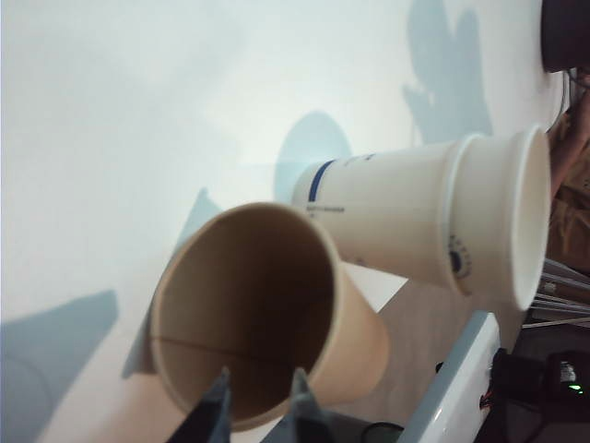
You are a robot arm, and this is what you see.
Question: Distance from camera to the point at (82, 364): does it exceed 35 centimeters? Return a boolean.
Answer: False

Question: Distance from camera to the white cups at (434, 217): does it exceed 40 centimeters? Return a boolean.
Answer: False

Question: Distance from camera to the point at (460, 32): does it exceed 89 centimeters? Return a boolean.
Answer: False

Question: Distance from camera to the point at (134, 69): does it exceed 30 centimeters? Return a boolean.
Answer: False

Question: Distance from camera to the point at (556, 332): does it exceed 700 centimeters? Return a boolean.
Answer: False

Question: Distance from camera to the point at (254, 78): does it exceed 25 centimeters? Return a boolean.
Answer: False

